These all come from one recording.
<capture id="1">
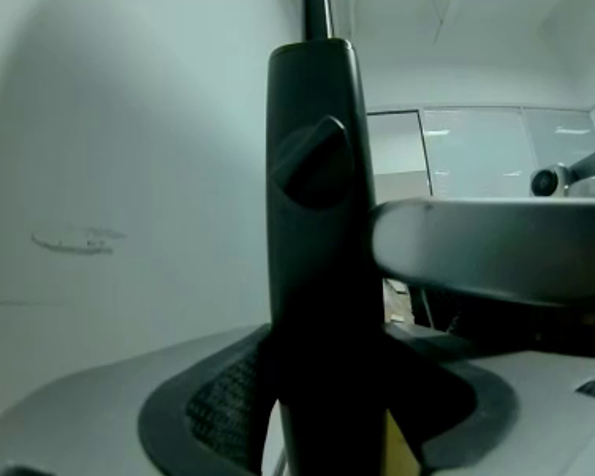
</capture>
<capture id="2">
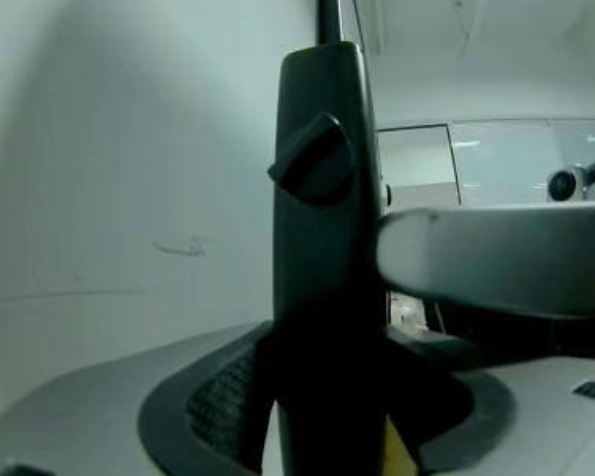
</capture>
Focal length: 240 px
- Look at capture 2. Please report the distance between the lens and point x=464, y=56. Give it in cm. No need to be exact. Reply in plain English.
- Seen from the camera, point x=464, y=56 lies at a depth of 171 cm.
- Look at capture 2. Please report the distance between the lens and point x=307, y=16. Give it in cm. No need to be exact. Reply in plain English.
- The camera is separated from point x=307, y=16 by 118 cm.
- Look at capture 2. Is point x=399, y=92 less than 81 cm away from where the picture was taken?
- No
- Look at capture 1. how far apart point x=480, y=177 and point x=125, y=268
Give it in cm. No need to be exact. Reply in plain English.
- From point x=480, y=177 to point x=125, y=268 it is 240 cm.
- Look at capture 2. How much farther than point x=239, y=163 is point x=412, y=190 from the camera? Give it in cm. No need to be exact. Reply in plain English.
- The extra depth of point x=412, y=190 over point x=239, y=163 is 182 cm.
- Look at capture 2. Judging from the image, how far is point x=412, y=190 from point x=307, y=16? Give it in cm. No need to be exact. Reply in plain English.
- Between point x=412, y=190 and point x=307, y=16, the distance is 196 cm.
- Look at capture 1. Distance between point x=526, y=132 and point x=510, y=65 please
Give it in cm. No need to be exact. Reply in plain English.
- In the real scene, point x=526, y=132 and point x=510, y=65 are separated by 80 cm, point to point.
